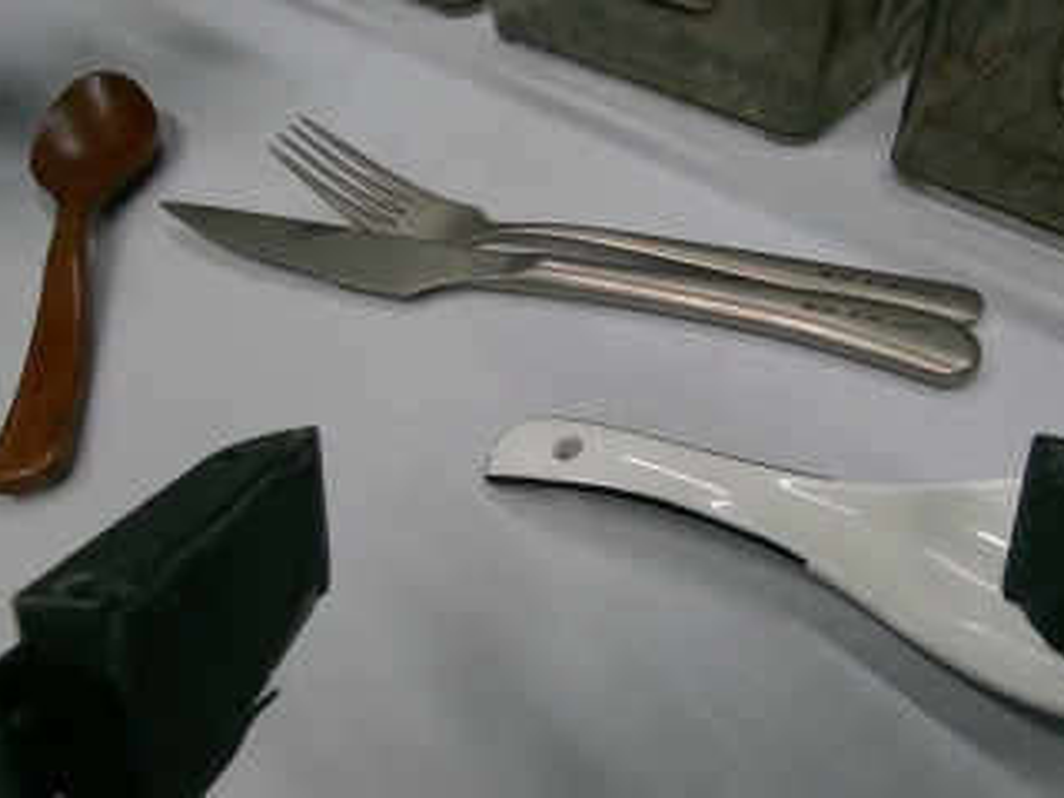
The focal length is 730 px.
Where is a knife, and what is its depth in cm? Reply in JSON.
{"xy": [899, 340], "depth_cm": 16.1}
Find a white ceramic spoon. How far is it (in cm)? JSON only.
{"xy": [902, 543], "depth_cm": 12.9}
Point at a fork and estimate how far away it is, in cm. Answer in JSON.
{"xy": [364, 191], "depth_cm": 22.2}
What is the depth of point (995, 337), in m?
0.164
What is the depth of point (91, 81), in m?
0.248
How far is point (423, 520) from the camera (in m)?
0.147
